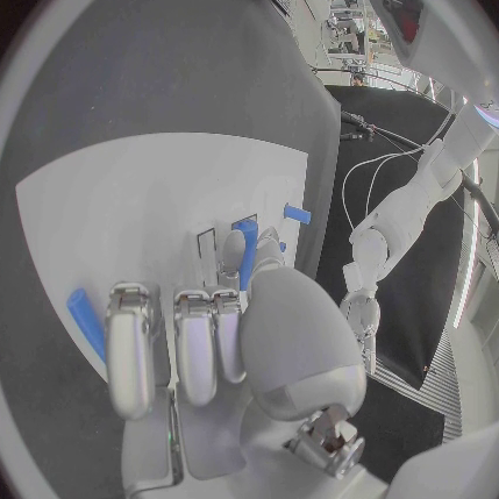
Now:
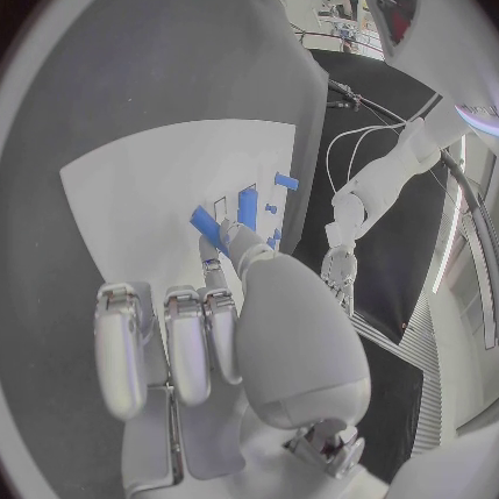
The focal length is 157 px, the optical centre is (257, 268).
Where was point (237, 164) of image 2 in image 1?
[234, 190]
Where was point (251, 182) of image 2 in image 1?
[252, 212]
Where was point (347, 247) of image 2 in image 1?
[368, 290]
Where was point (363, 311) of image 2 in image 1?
[382, 355]
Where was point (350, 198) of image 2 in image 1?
[371, 233]
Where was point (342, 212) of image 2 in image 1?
[362, 250]
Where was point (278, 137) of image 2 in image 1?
[288, 164]
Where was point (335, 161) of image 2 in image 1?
[352, 195]
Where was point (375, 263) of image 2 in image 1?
[395, 303]
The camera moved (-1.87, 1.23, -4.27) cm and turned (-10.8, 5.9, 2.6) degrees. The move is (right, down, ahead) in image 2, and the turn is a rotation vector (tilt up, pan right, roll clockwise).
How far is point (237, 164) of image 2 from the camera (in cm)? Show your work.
In image 1: (234, 190)
Lens distortion: too large to triangulate
Estimated depth ≈ 18.0 cm
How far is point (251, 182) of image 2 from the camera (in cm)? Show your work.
In image 1: (252, 212)
Lens distortion: too large to triangulate
Estimated depth ≈ 21.9 cm
